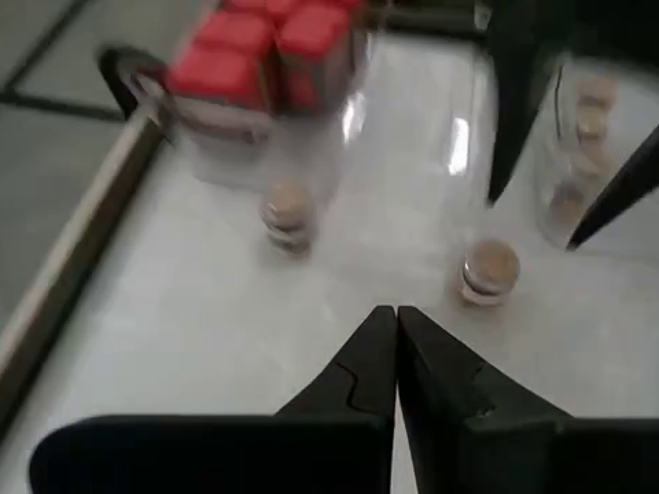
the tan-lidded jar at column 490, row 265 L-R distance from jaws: right: 8 centimeters
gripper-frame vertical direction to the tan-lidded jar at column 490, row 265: down
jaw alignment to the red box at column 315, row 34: left: 5 centimeters, then up: 10 centimeters
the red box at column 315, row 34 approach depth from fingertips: 33 centimeters
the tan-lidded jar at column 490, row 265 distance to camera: 31 centimeters
